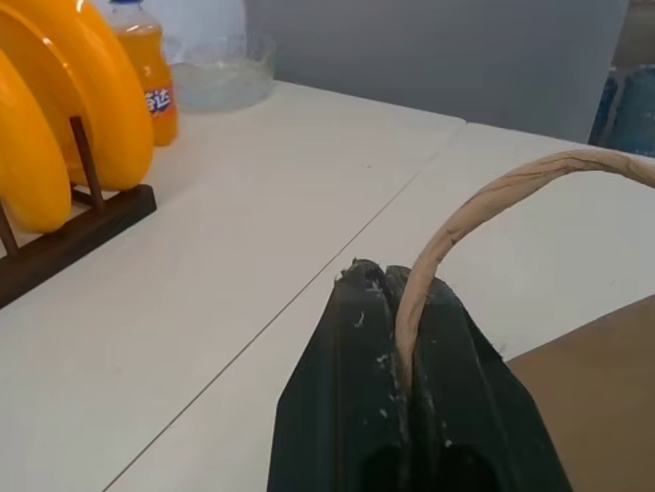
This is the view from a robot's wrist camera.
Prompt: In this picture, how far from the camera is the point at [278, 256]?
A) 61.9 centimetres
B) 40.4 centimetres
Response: B

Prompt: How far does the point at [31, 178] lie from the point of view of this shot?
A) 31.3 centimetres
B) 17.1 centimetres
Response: A

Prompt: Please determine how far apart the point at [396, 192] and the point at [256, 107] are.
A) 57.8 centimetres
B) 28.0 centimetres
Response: B

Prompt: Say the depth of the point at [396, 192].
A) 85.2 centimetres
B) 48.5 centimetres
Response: B

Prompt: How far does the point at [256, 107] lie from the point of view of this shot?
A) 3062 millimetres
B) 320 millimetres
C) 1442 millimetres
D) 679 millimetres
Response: D

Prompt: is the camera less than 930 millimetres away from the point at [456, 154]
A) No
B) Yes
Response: B

